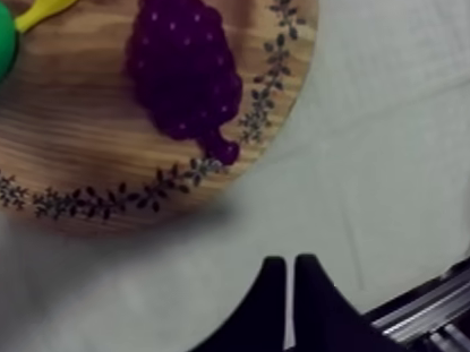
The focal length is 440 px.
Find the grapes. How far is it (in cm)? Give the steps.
Pixel: (184, 63)
Opposite edges: (133, 83), (232, 52)
Size in pixels = √((232 - 133)² + (83 - 52)²) = 104 px
Real size ≈ 6.5 cm
Depth = focal length · real size / size in pixels = 440 · 6.5 / 104 = 27.5 cm
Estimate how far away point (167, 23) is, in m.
0.252
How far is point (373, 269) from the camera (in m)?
0.374
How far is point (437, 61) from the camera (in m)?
0.351
